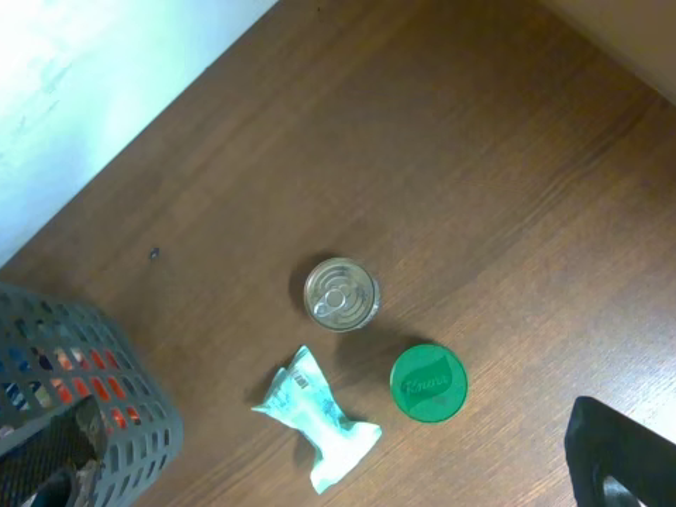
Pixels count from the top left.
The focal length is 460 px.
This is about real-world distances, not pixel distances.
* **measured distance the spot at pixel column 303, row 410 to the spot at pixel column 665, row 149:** 44 cm
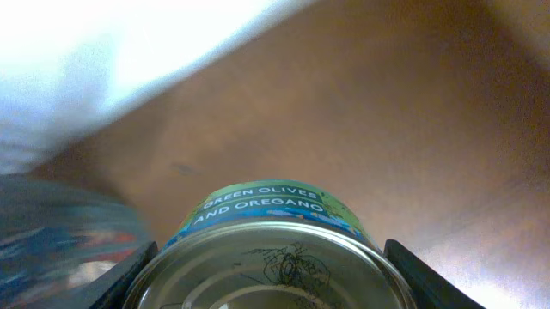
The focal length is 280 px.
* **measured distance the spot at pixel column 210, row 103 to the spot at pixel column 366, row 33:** 26 cm
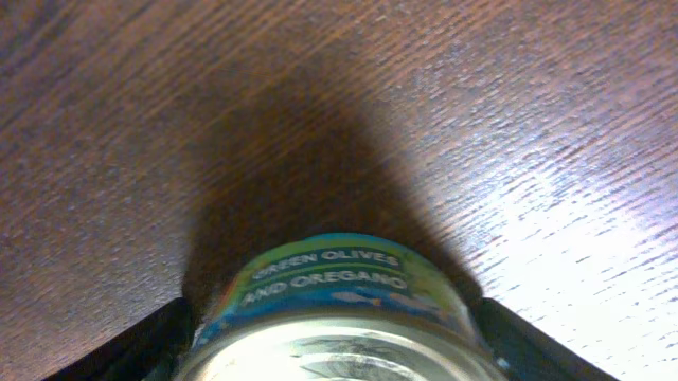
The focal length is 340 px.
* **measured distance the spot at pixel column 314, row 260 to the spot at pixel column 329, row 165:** 2 cm
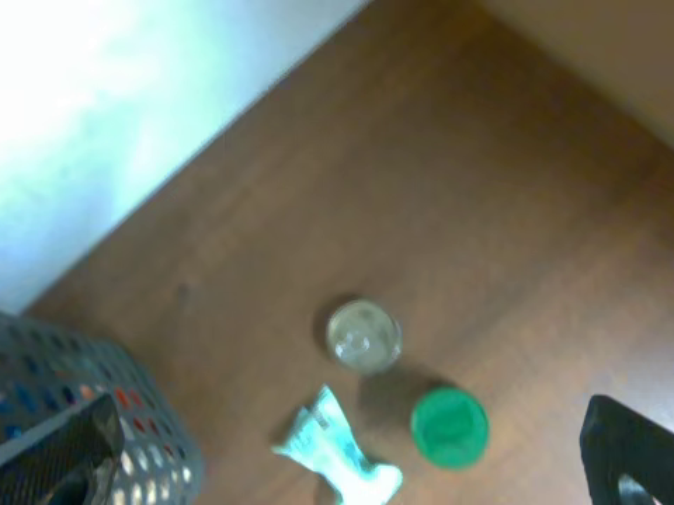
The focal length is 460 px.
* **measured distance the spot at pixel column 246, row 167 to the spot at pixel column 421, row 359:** 33 cm
